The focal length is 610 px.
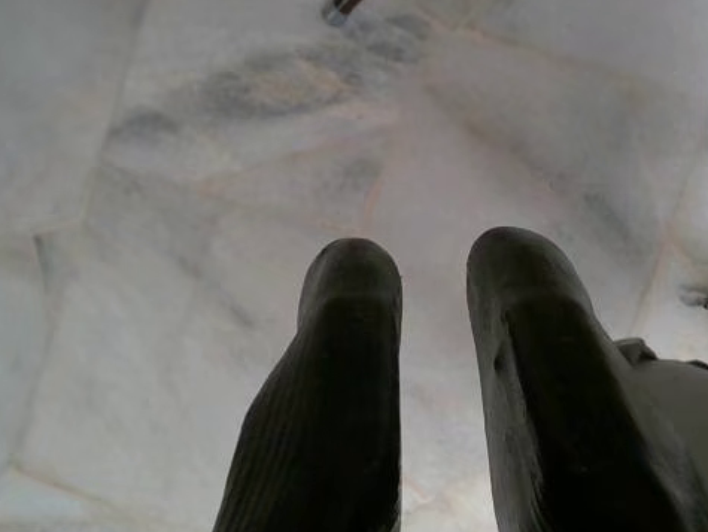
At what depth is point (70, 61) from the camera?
74.7cm

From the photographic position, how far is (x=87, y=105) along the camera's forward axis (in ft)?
2.414

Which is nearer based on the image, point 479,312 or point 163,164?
point 479,312

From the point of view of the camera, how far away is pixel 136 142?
28.14 inches

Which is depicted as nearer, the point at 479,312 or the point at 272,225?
the point at 479,312

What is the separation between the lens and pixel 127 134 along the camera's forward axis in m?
0.718

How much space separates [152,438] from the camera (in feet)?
2.385

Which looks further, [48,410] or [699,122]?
[48,410]

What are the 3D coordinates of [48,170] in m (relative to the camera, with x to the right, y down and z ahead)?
(-0.367, -0.116, 0.749)

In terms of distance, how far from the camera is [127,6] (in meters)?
0.718

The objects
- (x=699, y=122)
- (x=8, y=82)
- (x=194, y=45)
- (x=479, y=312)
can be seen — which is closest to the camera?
(x=479, y=312)

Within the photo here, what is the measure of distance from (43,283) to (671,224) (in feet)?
2.350

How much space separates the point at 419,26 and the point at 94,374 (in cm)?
54.6

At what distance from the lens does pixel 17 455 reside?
2.508ft

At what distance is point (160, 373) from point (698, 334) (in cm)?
58.7

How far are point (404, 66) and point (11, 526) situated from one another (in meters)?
0.717

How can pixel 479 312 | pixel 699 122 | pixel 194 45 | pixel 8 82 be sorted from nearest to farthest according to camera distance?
1. pixel 479 312
2. pixel 699 122
3. pixel 194 45
4. pixel 8 82

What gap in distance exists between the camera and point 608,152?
0.606m

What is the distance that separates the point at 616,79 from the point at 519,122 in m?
0.107

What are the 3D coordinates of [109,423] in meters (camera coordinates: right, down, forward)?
(-0.285, 0.184, 0.737)

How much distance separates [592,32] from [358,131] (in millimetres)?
268

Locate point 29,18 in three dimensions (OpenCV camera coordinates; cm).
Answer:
(-41.2, -31.5, 77.9)

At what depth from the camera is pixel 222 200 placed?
0.691 m
